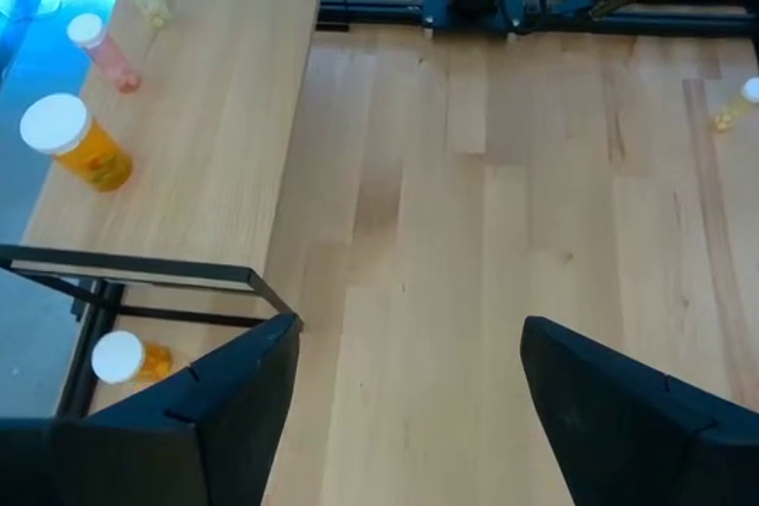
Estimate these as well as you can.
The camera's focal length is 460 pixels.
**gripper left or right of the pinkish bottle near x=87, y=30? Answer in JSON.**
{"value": "right"}

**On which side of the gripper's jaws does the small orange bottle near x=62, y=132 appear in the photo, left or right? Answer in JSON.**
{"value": "left"}

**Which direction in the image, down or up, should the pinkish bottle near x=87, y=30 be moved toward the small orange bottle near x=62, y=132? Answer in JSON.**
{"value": "down"}

